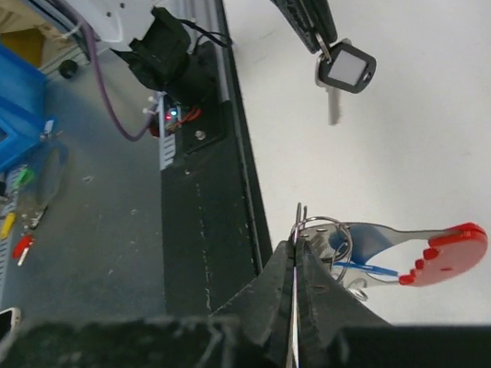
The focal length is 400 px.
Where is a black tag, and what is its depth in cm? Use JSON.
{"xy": [345, 74], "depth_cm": 18.2}
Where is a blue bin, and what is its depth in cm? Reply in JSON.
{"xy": [15, 81], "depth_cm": 76.2}
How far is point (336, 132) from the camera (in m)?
0.474
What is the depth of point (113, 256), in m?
0.563
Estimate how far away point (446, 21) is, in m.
0.465
